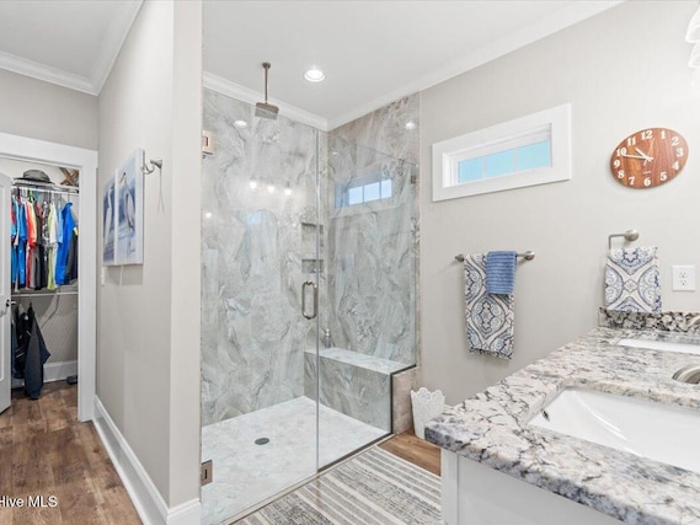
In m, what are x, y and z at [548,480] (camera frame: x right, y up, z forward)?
(0.27, -0.30, 0.52)

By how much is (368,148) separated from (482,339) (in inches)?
71.7

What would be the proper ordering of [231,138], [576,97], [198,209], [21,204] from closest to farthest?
[198,209] < [576,97] < [231,138] < [21,204]

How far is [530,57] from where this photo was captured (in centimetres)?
231

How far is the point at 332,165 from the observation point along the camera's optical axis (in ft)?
10.3

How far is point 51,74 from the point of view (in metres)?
2.62

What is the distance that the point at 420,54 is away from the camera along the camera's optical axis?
8.39 feet

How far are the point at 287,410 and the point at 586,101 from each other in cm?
281

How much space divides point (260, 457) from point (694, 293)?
2.45 m

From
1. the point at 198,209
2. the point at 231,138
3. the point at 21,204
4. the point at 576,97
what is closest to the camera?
the point at 198,209

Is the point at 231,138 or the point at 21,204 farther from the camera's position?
the point at 21,204

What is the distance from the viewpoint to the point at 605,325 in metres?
1.99

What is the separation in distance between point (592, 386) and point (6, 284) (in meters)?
3.98

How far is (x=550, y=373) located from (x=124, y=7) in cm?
271

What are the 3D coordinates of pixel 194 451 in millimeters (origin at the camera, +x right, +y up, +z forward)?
(-664, -811, 1547)

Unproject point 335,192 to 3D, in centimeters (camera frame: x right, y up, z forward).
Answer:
(-13, 60, 315)

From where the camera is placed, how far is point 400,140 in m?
3.04

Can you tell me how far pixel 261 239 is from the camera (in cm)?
276

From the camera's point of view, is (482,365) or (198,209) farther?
(482,365)

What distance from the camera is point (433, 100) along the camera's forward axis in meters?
2.80

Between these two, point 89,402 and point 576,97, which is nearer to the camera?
point 576,97

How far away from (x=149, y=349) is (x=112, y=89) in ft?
6.23

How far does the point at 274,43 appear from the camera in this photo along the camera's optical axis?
2.39 meters
